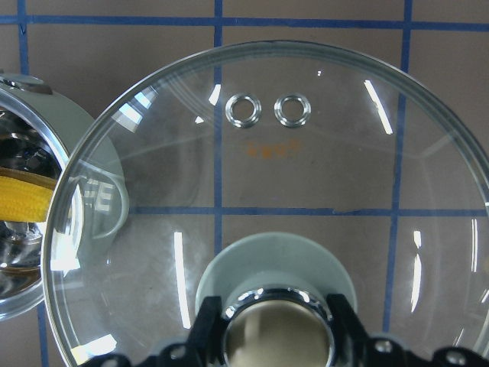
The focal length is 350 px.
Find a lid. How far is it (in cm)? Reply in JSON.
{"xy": [386, 194], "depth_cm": 46.5}
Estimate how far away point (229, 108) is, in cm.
21.1
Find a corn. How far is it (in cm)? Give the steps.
Position in the image: (24, 200)
Endpoints: (24, 221), (26, 182)
Size in pixels = √((26 − 24)² + (221 − 182)²) = 39 px
Physical size ≈ 4.2 cm
Distance from the camera = focal length × physical size / size in pixels = 350 × 4.2 / 39 = 37.7 cm
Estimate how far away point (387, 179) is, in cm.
46.6
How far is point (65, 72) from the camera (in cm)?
43.9
